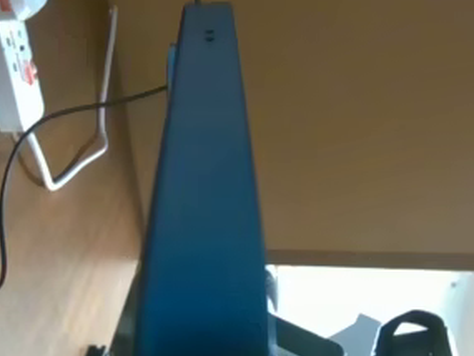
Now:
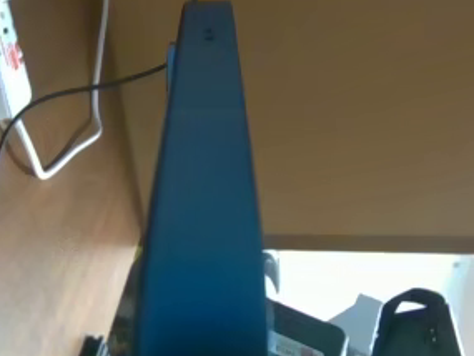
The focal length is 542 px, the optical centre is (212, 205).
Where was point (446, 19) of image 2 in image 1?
[440, 42]
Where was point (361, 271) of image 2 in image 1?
[360, 290]
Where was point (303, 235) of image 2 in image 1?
[303, 250]
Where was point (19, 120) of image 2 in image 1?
[31, 133]
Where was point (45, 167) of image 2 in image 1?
[55, 178]
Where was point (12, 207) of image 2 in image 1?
[22, 216]
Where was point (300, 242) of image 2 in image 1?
[300, 257]
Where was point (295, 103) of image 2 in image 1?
[294, 122]
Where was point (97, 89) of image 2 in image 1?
[104, 106]
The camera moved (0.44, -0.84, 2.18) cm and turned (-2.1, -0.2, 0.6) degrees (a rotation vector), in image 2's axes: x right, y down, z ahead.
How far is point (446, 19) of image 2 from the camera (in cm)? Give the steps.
Same point in image 1: (440, 42)
Lens distortion: small
Without the rotation = (440, 42) rotated by (2.1, 0.2, -0.6) degrees = (443, 17)
Disparity in x = 443 − 446 = -3 px, too small to triangulate
Depth ≈ 74.8 cm
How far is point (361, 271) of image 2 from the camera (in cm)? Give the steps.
Same point in image 1: (360, 290)
Lens distortion: small
Without the rotation = (360, 290) rotated by (2.1, 0.2, -0.6) degrees = (362, 268)
Disparity in y = 268 − 271 = -3 px, too small to triangulate
Depth ≈ 288.3 cm
